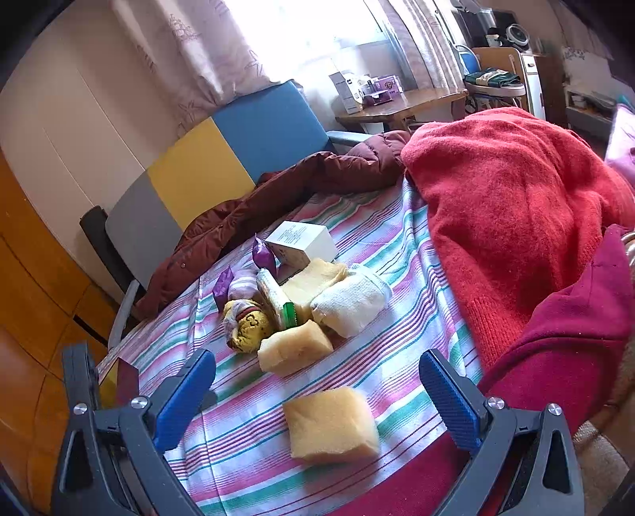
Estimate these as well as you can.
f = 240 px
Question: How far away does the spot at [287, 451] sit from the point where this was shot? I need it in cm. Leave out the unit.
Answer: 18.4

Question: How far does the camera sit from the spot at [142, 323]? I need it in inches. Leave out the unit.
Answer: 21.3

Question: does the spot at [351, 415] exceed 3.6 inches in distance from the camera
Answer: yes

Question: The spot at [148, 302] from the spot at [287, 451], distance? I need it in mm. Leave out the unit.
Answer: 473

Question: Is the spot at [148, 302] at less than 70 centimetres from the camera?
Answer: yes

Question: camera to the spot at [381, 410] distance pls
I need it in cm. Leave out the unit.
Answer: 17.9

